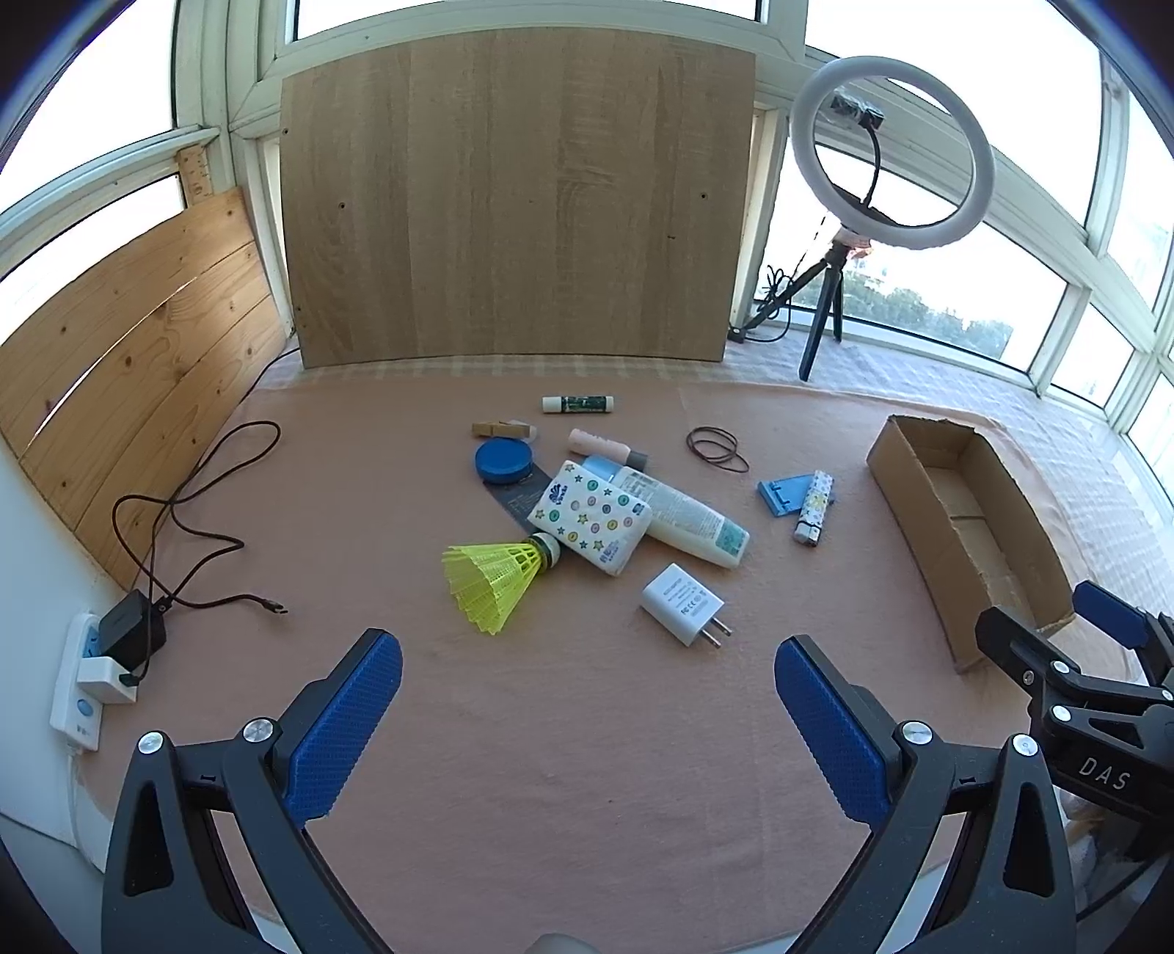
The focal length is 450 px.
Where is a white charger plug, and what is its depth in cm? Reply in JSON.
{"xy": [674, 597], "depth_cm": 28.9}
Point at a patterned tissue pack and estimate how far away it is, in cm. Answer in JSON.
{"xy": [588, 514], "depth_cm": 31.5}
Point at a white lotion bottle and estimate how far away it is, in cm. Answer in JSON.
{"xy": [687, 525], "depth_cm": 32.9}
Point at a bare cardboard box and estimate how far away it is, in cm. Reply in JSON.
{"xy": [976, 518], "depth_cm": 37.4}
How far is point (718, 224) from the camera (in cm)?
43.0
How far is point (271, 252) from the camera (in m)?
0.464
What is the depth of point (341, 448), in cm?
40.1
